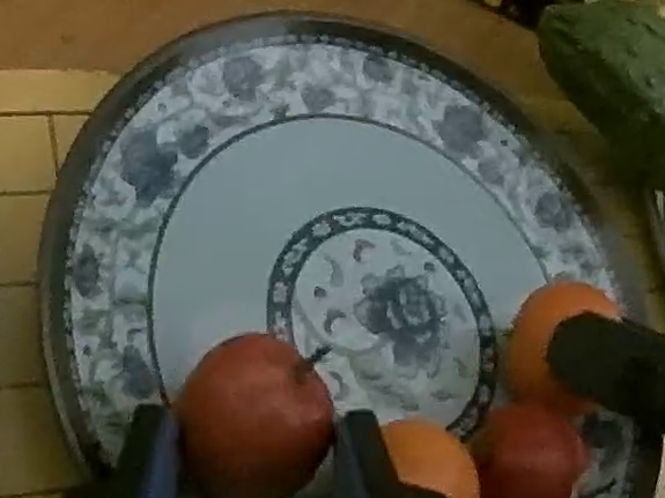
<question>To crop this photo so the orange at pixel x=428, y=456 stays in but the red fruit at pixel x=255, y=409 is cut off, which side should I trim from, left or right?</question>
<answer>left</answer>
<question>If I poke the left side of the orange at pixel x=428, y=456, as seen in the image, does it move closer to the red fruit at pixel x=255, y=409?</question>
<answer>no</answer>
